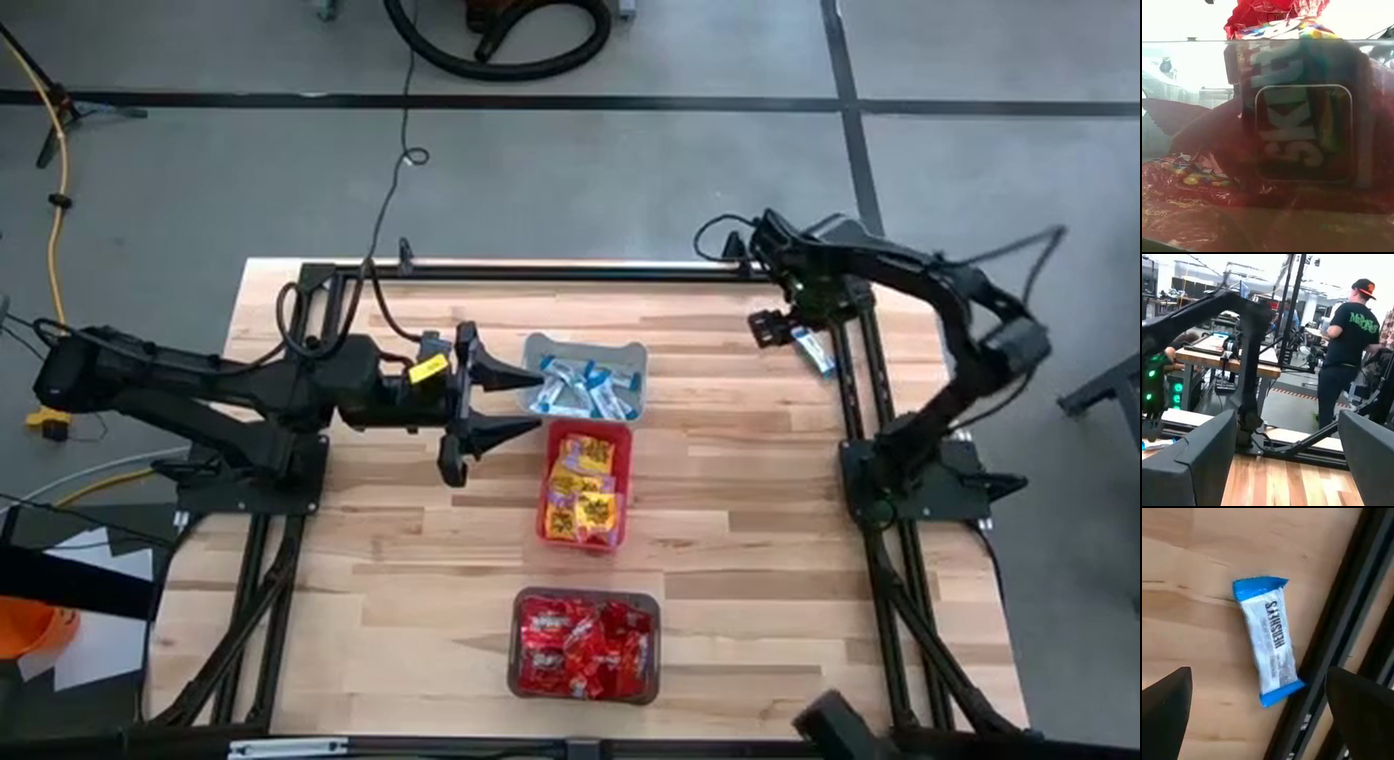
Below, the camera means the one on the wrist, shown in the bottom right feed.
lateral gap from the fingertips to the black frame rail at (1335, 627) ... right by 0.057 m
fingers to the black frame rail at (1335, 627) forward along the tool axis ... 0.071 m
